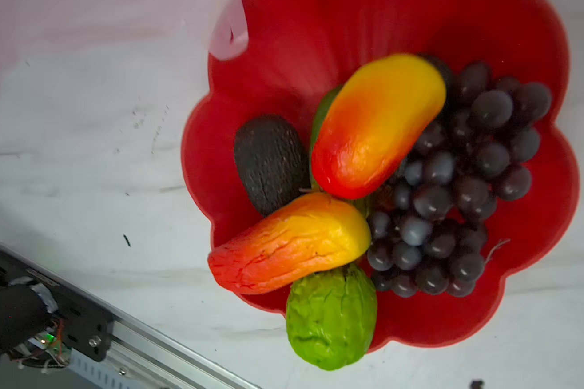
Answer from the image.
If this photo were rotated 180 degrees, which would then sit nearer the bottom edge, the top mango or the fruits?
the top mango

If the photo were rotated 90 degrees clockwise, which would be further left: the top mango or the fruits?
the fruits

